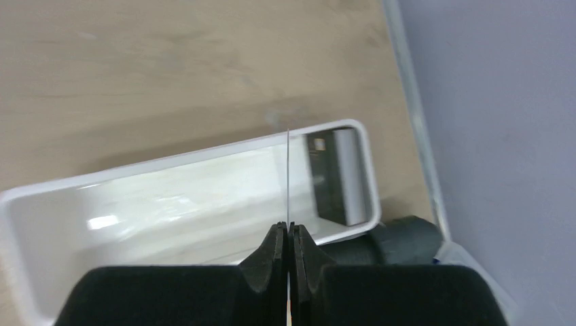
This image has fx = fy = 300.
camera depth of point (531, 292) = 31 cm
measured depth of the thin credit card at (288, 178) = 30 cm
viewer distance to the white tray at (169, 204) = 27 cm
farther from lens, point (113, 197) or point (453, 176) = point (453, 176)
estimated depth of point (556, 101) = 24 cm
the thin credit card at (288, 178) / the white tray at (169, 204) distance = 12 cm
point (39, 300) camera depth = 21 cm
depth at point (559, 216) = 27 cm
